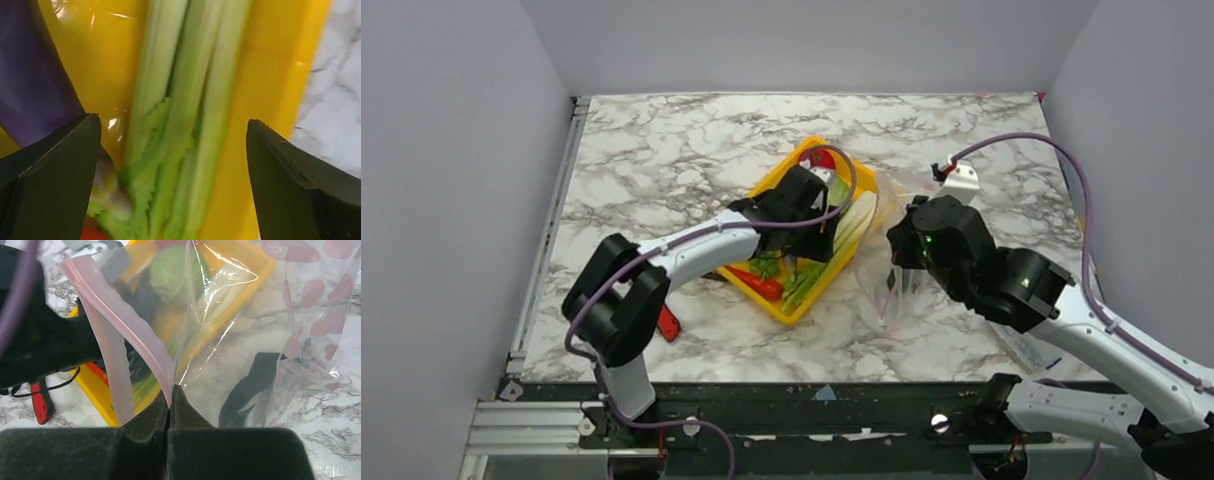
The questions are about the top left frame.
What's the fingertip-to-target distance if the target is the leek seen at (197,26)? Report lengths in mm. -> ~56 mm
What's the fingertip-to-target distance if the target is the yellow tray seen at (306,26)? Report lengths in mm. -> ~73 mm
